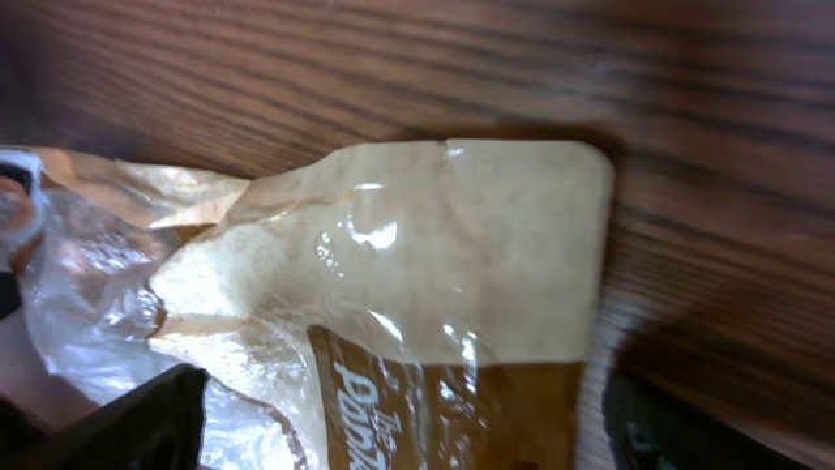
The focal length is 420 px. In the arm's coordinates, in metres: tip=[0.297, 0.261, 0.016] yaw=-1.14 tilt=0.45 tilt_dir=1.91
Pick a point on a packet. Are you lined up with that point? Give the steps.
Packet: pixel (379, 294)
Where the gripper would land: (412, 388)
Error right in the picture ~ -0.004 m
Error up in the picture ~ 0.027 m
Picture right, in the arm's axes = (cos(yaw), sin(yaw)) = (cos(-1.14), sin(-1.14)) = (0.418, -0.909)
Picture up, in the arm's axes = (-sin(yaw), cos(yaw)) = (0.909, 0.418)
Move = error right * picture right + error up * picture up = -0.004 * (0.418, -0.909) + 0.027 * (0.909, 0.418) = (0.023, 0.015) m
Goal = tip + move = (0.297, 0.261) + (0.023, 0.015) = (0.320, 0.276) m
Distance to move = sqrt(0.023**2 + 0.015**2) = 0.027 m
Lined up (within 0.02 m)? 0.027 >= 0.02, so no
